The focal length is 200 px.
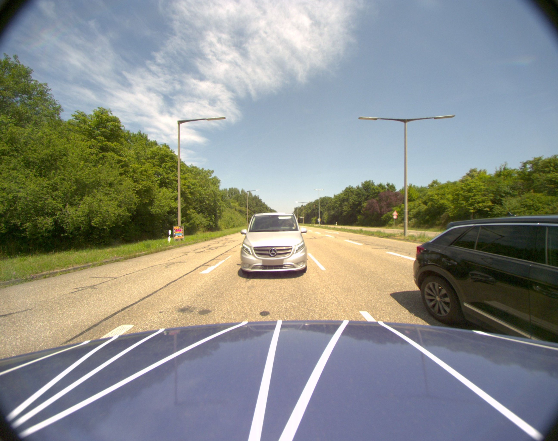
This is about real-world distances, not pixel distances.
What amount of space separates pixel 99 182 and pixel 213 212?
73.1ft

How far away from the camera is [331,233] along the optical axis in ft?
77.6

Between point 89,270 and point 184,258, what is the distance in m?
3.17

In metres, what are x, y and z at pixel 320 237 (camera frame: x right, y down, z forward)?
(3.85, 1.43, 18.64)

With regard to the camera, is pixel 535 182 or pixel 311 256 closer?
pixel 311 256

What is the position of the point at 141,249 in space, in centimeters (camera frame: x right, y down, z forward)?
(-733, 140, 1034)

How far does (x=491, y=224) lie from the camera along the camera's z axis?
2303cm

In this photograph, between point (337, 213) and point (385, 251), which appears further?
point (337, 213)

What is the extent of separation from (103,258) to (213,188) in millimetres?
25049

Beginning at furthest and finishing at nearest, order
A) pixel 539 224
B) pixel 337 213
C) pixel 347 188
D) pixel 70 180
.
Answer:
pixel 337 213 > pixel 347 188 > pixel 539 224 > pixel 70 180

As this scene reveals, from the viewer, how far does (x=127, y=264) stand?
8.18 meters

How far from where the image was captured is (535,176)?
2103 cm

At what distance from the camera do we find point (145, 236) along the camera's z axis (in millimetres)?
17702

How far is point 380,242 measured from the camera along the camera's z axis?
1371cm

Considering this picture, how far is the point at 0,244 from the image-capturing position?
31.4 ft

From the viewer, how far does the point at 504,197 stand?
23.2 m

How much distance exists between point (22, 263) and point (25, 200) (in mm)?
2594

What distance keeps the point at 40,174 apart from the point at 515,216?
3702 centimetres

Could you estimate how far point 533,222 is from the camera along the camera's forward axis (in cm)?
1925

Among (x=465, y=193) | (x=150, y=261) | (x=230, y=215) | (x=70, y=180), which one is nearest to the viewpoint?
(x=150, y=261)

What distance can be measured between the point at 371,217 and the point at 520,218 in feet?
103

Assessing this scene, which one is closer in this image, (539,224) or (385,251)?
(385,251)

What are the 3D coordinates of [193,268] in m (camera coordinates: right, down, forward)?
(-3.16, 1.68, 7.15)
